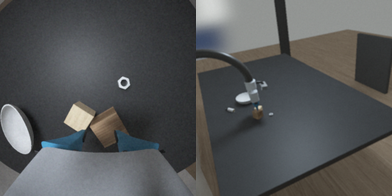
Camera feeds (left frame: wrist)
| distant one of the cube at x=107, y=126, the spot at pixel x=168, y=128 | The spot at pixel x=168, y=128 |
| line length the block at x=79, y=116 to the cube at x=107, y=126 | 4.3 centimetres |
| farther of the nut at x=126, y=82 and the bowl at x=17, y=128 | The bowl |
| range to the block at x=79, y=116 | 13.5 centimetres |
| depth to the spot at pixel x=145, y=135 | 16.9 centimetres |
